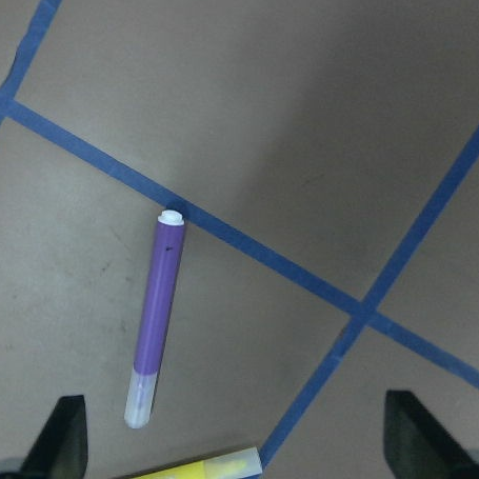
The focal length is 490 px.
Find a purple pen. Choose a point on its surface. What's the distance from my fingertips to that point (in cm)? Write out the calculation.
Where the fingertips would meet: at (232, 403), depth ≈ 16.0 cm
Purple pen: at (168, 236), depth ≈ 27.3 cm
Forward = object depth − fingertip depth = 27.3 − 16.0 = 11.3 cm
Right of the fingertips ≈ -2.7 cm
Down from the fingertips ≈ -5.3 cm
Straight-line distance = √(forward² + right² + down²) = √(11.3² + (-2.7)² + (-5.3)²) = 12.8 cm
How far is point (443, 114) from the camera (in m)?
0.268
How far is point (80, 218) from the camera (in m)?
0.285
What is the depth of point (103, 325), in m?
0.299
